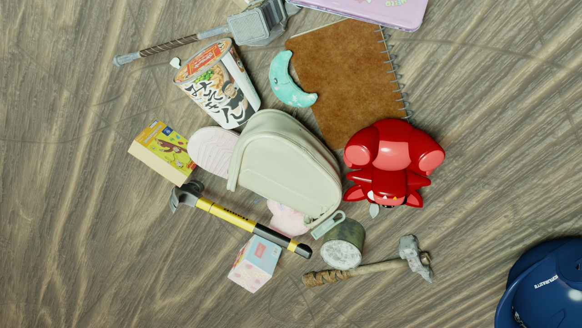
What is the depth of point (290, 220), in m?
0.897
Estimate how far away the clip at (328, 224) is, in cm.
79.4
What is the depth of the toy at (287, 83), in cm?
73.2
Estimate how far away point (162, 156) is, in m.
0.852
